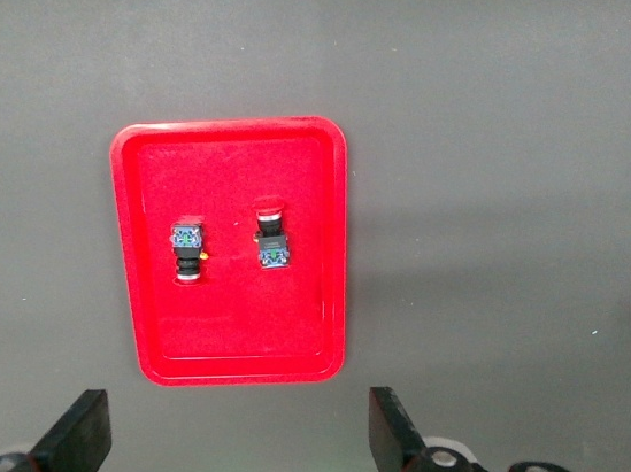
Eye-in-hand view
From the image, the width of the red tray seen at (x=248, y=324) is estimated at 26.9 centimetres.
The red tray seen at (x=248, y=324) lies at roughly 58.5 centimetres from the camera.
